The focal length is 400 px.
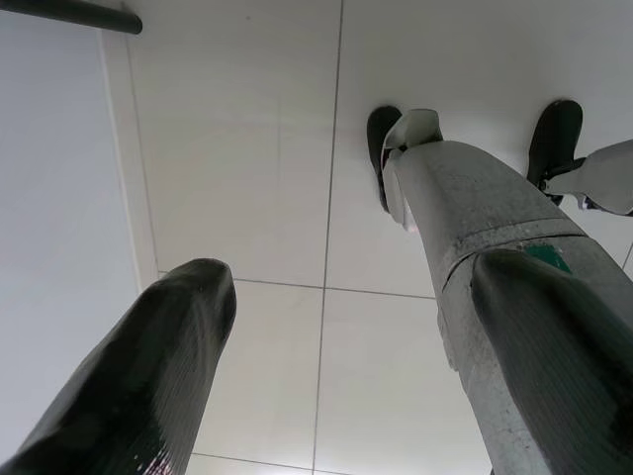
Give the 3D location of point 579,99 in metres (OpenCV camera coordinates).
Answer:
(0.394, -0.209, 0.610)

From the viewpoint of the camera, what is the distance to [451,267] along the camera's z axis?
173 millimetres

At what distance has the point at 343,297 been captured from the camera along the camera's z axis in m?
0.792

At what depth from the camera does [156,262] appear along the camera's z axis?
83.0cm

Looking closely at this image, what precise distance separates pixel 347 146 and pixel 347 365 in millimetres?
459

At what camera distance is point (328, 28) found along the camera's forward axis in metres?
0.605

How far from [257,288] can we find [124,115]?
15.75 inches

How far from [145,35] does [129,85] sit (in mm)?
88

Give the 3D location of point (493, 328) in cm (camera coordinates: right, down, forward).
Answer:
(4.0, 2.1, 9.2)

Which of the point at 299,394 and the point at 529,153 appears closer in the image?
the point at 529,153

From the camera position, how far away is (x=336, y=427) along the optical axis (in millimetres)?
917

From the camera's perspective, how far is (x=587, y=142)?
2.072 ft

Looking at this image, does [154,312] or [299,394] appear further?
[299,394]

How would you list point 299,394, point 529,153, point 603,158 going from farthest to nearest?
point 299,394 → point 529,153 → point 603,158

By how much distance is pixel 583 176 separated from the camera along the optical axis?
51.1cm

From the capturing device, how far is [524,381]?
79 millimetres

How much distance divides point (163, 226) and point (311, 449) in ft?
2.045

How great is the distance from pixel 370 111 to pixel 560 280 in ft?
1.989

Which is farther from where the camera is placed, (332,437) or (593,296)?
(332,437)

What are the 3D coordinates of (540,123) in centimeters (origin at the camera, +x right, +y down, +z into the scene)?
(34.5, -17.7, 62.7)

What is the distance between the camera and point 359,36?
0.605 meters

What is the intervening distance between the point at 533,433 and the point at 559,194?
2.016 feet

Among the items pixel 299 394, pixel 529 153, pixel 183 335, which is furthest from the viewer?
pixel 299 394
